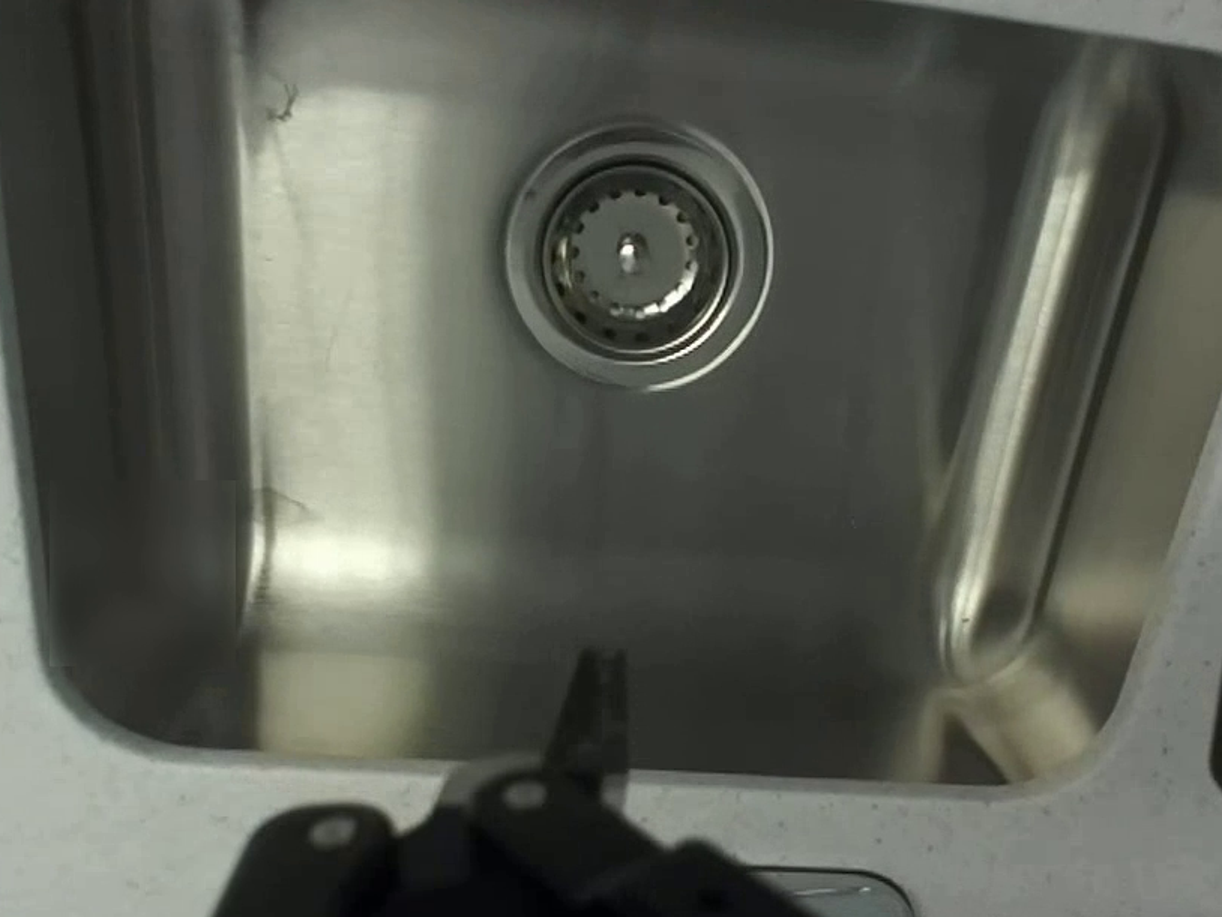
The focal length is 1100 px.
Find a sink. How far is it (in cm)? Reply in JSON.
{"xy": [788, 496], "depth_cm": 53.5}
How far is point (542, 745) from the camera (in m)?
0.446
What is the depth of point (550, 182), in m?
0.471
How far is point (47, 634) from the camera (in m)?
0.361
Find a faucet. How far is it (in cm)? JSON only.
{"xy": [851, 904], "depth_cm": 42.8}
